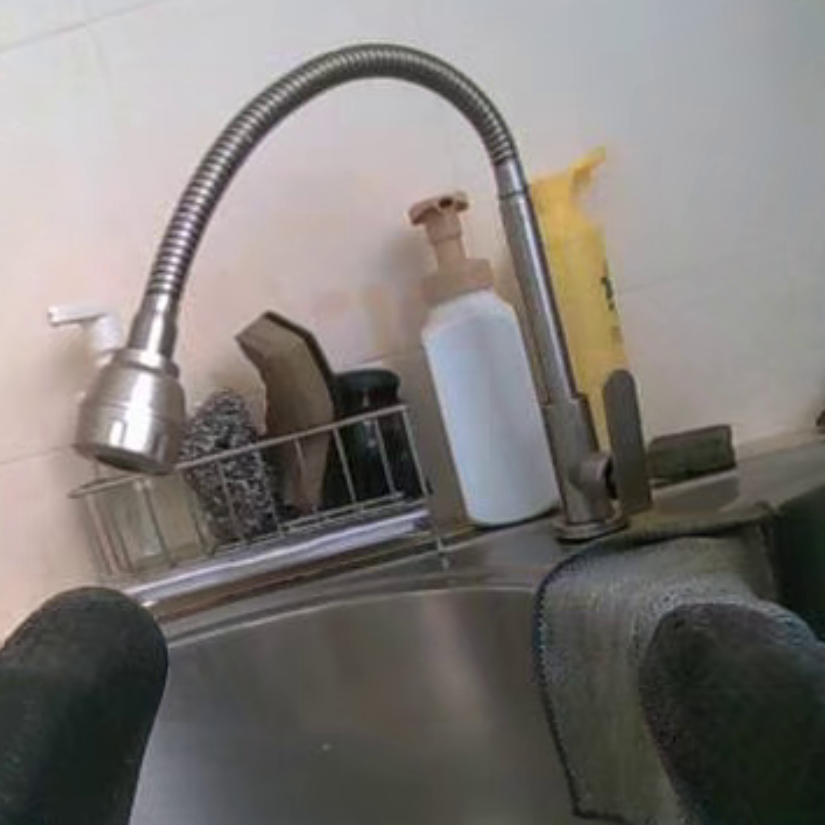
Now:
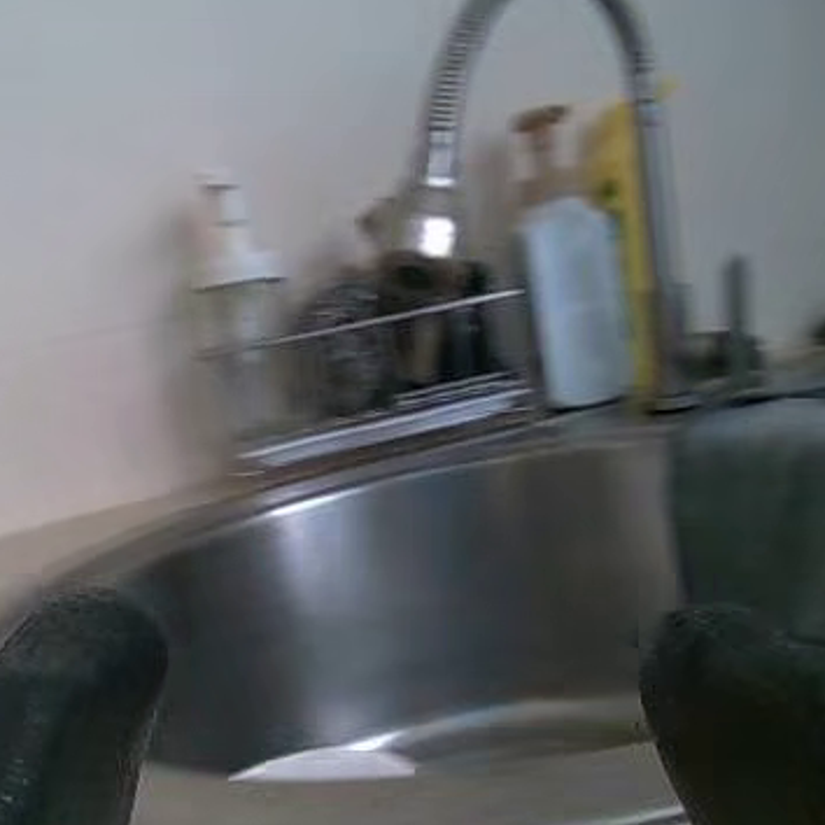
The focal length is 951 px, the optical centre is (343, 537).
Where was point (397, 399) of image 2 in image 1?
[287, 526]
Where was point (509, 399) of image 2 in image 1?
[407, 522]
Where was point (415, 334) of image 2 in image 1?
[302, 456]
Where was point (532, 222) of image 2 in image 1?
[436, 323]
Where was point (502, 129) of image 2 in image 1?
[407, 220]
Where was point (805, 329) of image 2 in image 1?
[811, 410]
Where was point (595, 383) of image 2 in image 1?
[514, 499]
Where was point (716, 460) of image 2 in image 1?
[572, 619]
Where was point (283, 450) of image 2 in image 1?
[168, 584]
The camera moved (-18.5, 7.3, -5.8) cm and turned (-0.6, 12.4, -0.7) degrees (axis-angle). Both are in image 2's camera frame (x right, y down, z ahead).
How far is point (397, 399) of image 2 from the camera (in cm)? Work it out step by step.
In image 1: (287, 526)
Lens distortion: small
Corrected for the turn = (287, 526) rotated by (0.6, -12.4, 0.7) degrees = (75, 513)
Parallax in x = 75 - 397 = -322 px
Pixels from centre = 75 - 343 = -268 px
Depth = (focal length * move right - pixels from centre * move ahead) / parallax = (951 * (-18.5) - (-268) * (-5.8)) / (-322) = (-17593.5 - 1554.4) / (-322) = -19147.9 / (-322) = 59.5 cm
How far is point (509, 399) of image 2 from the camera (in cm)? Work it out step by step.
In image 1: (407, 522)
Lens distortion: small
Corrected for the turn = (407, 522) rotated by (0.6, -12.4, 0.7) degrees = (200, 511)
Parallax in x = 200 - 509 = -309 px
Pixels from centre = 200 - 343 = -143 px
Depth = (focal length * move right - pixels from centre * move ahead) / parallax = (951 * (-18.5) - (-143) * (-5.8)) / (-309) = (-17593.5 - 829.4) / (-309) = -18422.9 / (-309) = 59.6 cm
